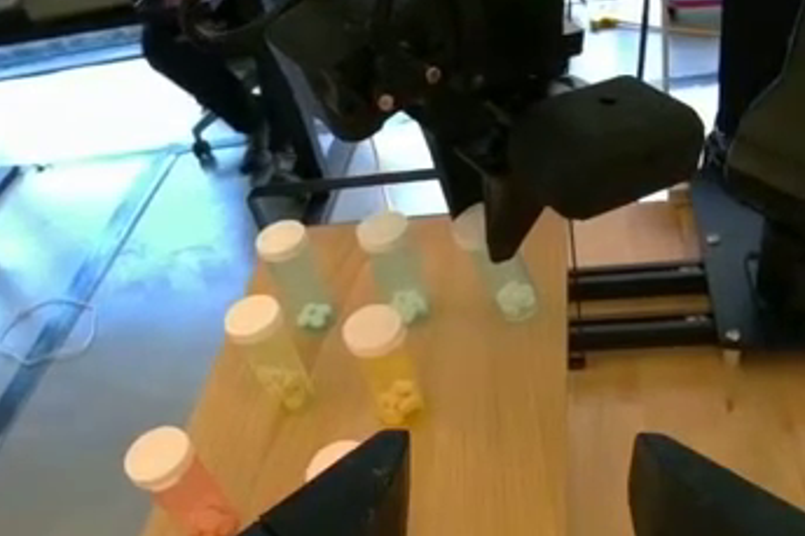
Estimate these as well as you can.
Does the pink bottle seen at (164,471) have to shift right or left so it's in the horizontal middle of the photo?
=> right
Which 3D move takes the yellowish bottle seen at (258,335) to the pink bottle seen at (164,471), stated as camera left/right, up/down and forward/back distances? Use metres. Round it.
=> 0.03m left, 0.06m down and 0.04m back
